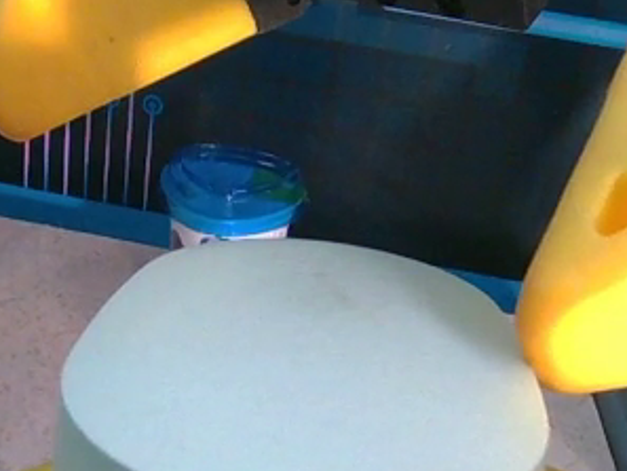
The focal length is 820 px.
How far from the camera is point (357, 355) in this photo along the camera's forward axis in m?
0.07

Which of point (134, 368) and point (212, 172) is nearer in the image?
point (134, 368)

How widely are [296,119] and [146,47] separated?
1.731 feet

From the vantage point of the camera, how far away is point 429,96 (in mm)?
650

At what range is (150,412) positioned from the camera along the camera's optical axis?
5.8 cm

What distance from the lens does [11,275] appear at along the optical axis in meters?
0.58

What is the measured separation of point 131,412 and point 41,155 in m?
0.70

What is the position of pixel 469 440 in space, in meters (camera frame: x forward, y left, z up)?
(0.059, -0.011, -0.014)

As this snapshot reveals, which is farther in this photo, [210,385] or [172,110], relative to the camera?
[172,110]

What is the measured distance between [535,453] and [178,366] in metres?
0.03

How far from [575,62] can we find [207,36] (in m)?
0.53

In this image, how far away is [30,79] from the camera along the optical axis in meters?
0.13

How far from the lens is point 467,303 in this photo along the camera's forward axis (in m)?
0.08

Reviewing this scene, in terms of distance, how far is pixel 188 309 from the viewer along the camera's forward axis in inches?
2.82

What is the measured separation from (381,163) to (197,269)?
0.61m

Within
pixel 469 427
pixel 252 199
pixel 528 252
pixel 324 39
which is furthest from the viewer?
pixel 528 252

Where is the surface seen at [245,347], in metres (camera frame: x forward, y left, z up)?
(0.066, 0.005, -0.009)

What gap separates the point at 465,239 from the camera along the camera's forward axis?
69.8cm

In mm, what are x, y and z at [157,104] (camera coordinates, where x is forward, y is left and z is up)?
(679, 131, 109)

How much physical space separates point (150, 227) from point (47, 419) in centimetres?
27.0

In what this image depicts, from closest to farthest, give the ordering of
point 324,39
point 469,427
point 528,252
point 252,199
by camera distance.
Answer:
point 469,427 < point 252,199 < point 324,39 < point 528,252

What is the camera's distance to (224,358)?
64 mm

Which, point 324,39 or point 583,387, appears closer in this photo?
point 583,387
